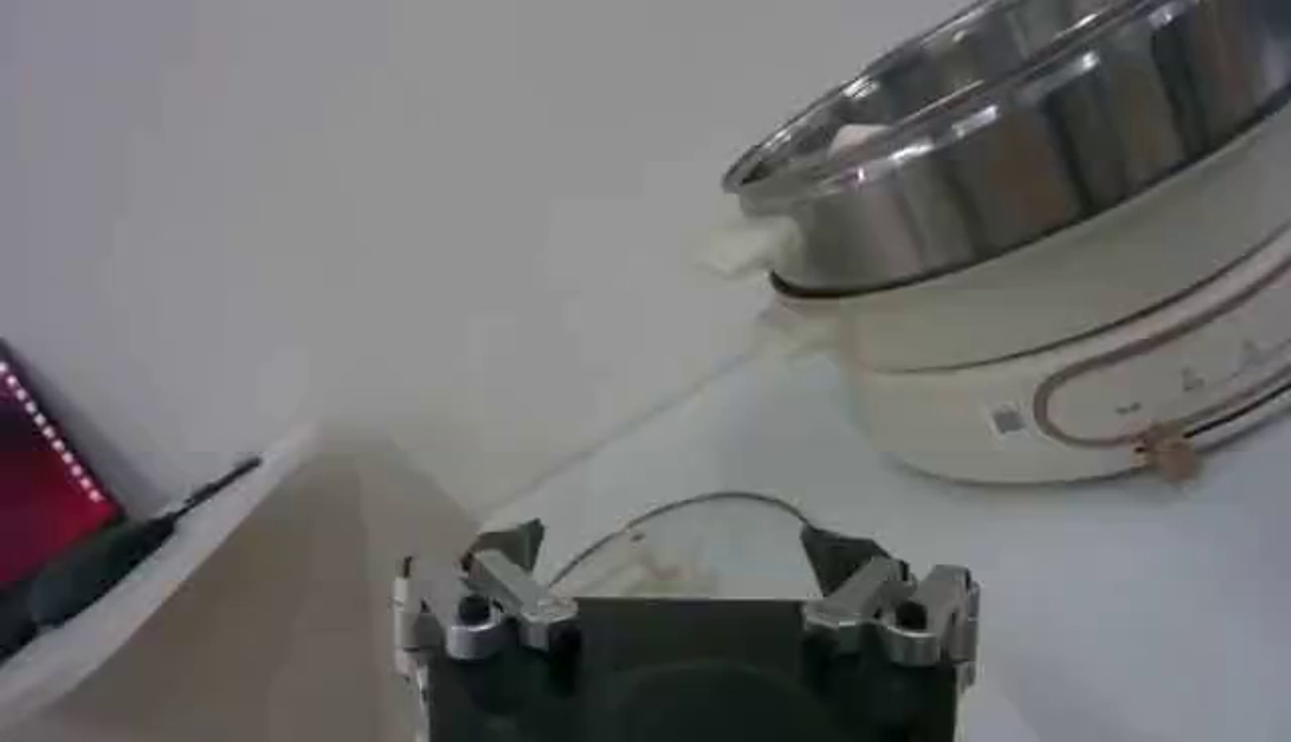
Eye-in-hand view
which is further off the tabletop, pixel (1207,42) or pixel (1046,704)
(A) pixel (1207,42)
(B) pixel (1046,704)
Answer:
(A)
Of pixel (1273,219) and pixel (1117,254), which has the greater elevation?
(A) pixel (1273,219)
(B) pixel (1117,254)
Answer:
(B)
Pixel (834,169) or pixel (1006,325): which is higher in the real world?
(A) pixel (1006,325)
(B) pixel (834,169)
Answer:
(B)
